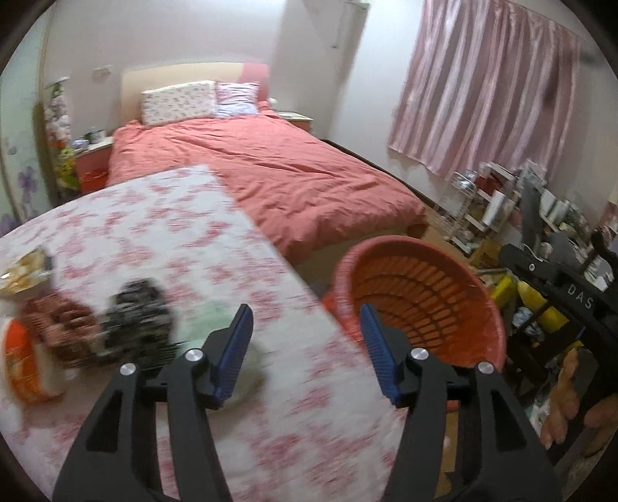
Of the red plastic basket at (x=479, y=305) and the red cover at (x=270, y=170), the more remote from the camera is the red cover.
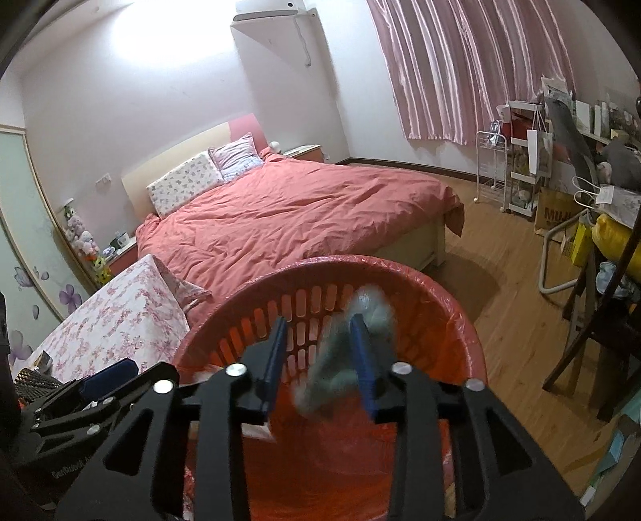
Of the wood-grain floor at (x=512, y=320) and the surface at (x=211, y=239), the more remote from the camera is the surface at (x=211, y=239).
